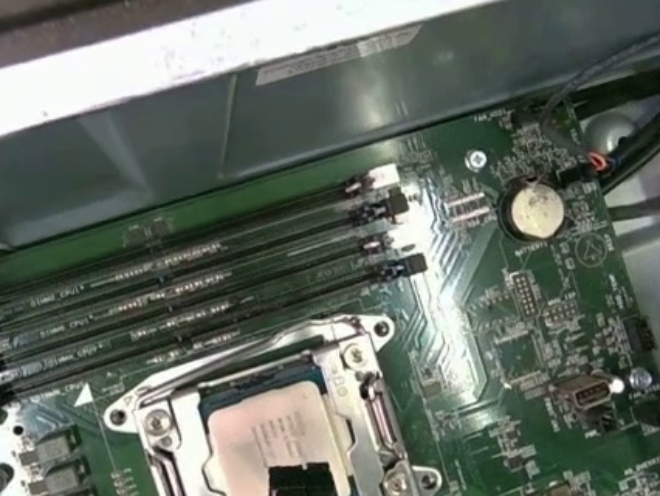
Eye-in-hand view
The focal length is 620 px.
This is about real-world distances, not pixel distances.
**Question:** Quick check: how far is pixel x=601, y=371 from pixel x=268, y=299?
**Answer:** 125 mm

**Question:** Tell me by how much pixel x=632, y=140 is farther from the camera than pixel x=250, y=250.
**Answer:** 44 mm

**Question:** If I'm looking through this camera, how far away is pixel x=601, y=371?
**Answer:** 233 mm

